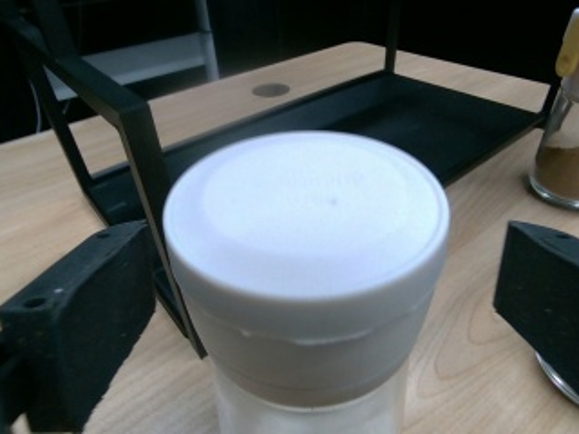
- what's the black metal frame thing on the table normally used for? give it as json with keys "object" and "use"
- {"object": "black metal rack", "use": "holding or organizing small items"}
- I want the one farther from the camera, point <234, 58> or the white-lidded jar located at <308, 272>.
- Point <234, 58>.
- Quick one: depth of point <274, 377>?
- About 7.3 cm.
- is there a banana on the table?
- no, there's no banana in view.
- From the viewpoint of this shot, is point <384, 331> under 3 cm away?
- No.
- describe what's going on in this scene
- a clear container with a white lid sits between two dark gripper fingers, above a light wood-grain table. behind it is a black metal rack, and at the right edge there's part of a clear container with something brown inside. the background is mostly dark.
